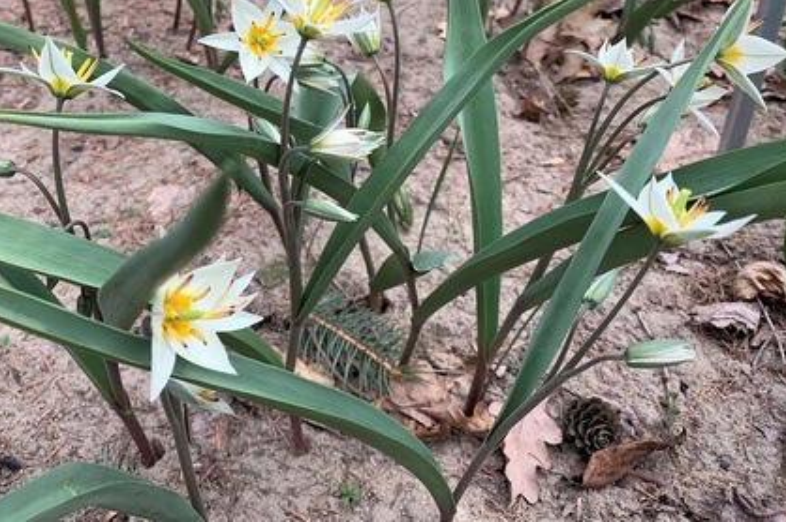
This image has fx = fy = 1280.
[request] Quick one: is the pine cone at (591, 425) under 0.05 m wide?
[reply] Yep.
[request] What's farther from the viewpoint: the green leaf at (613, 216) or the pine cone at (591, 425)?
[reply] pine cone
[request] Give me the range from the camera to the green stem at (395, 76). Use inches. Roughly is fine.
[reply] 19
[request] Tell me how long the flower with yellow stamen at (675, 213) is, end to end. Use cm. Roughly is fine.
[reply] 4
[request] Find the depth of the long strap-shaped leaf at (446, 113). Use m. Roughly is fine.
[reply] 0.41
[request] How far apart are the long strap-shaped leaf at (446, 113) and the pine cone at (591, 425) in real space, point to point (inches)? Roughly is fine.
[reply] 6
